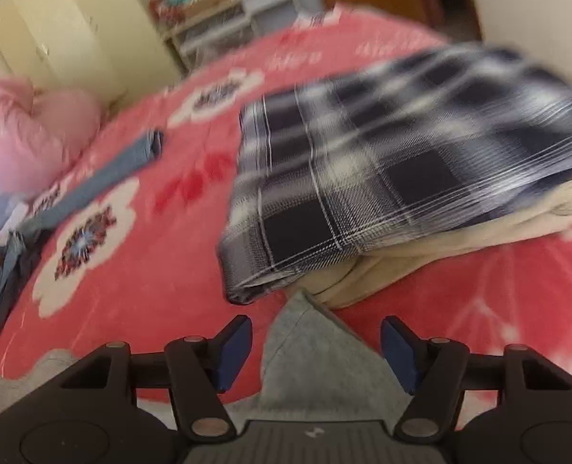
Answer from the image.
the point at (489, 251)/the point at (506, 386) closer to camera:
point at (506, 386)
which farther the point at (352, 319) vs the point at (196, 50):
point at (196, 50)
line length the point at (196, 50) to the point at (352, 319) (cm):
207
